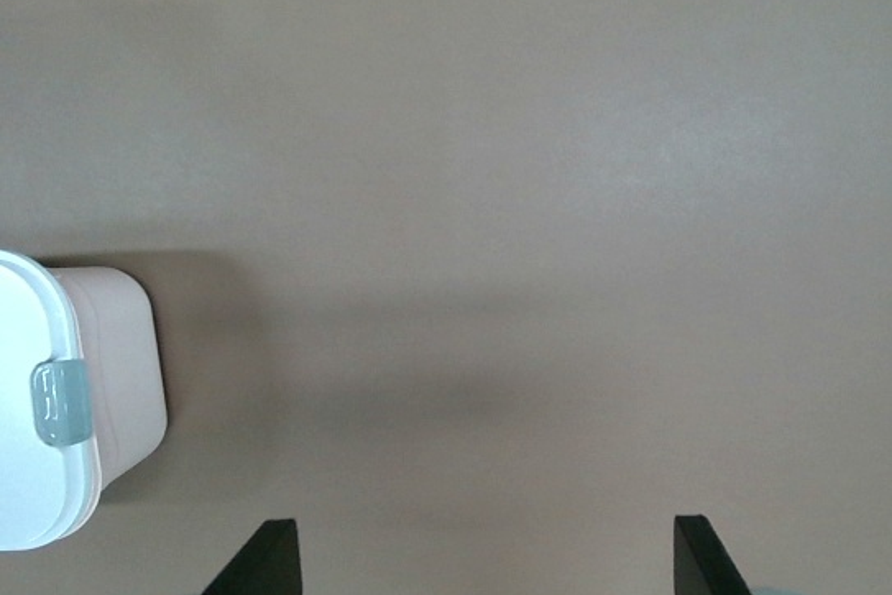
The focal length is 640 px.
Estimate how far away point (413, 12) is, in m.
0.578
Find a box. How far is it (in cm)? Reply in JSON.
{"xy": [56, 403], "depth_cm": 48.2}
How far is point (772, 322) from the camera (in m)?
0.590
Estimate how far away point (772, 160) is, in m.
0.571
